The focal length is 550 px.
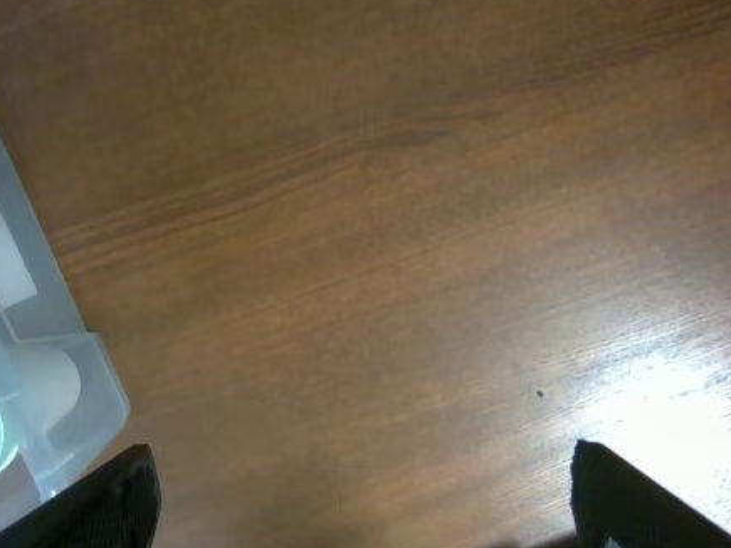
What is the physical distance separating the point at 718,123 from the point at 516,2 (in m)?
0.169

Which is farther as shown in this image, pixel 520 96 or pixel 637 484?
pixel 520 96

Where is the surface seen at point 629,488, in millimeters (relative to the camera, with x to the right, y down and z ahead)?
(37, 30, 77)

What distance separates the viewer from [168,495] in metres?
0.399

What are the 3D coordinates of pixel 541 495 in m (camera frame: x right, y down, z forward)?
(0.130, 0.163, 0.404)

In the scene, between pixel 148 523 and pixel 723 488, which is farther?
pixel 723 488

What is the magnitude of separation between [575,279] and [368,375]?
6.49 inches

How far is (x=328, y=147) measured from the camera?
1.279ft

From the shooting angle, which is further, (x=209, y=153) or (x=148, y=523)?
(x=209, y=153)

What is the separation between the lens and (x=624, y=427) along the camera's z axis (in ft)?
1.320

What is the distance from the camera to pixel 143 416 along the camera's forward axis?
396mm

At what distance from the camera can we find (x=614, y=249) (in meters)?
0.396

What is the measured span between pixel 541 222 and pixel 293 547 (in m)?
0.301

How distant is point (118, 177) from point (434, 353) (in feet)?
0.858

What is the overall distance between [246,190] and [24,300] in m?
0.178

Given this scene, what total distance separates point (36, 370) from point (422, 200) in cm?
26.7

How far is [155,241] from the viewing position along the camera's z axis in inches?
15.38

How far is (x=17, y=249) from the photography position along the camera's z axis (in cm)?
38.4

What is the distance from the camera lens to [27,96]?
1.261 ft

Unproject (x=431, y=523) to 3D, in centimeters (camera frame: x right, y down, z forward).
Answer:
(4.8, 18.5, 40.4)

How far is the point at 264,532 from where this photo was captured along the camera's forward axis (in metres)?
0.402
